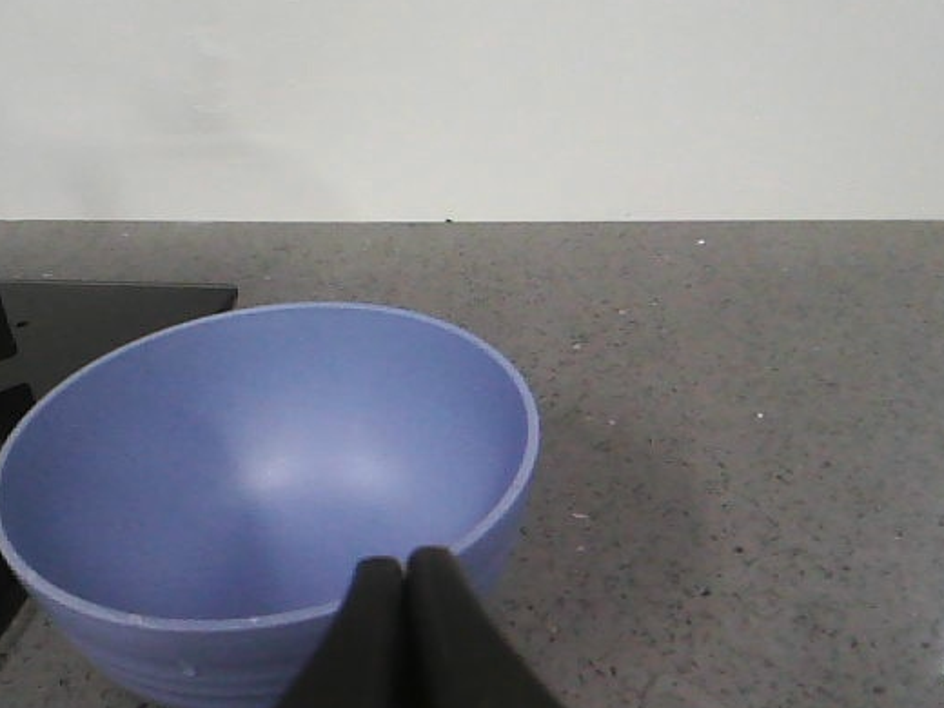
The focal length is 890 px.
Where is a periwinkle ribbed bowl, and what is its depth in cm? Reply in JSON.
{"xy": [189, 503], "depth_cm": 30.6}
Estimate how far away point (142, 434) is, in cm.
30.1
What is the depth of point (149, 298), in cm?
46.9
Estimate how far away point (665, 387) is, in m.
0.38
